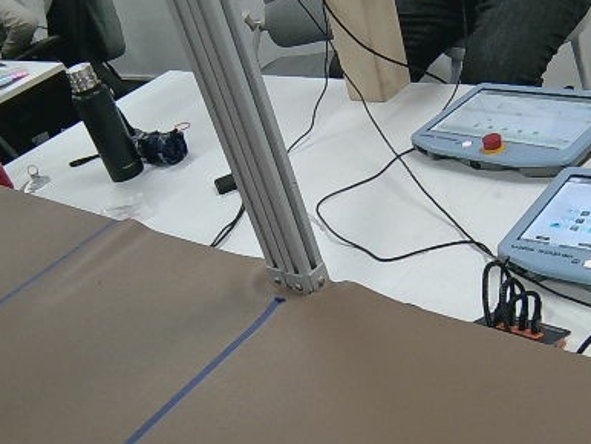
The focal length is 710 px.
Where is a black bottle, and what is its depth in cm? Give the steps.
Pixel: (95, 104)
Opposite edges: (76, 64), (128, 178)
Size in pixels = √((128 − 76)² + (178 − 64)²) = 125 px
True size ≈ 23.3 cm
Distance = focal length × true size ÷ size in pixels = 710 × 23.3 ÷ 125 = 132.3 cm
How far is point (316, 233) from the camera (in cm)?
109.0
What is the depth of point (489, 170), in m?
1.10
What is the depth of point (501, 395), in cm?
59.8
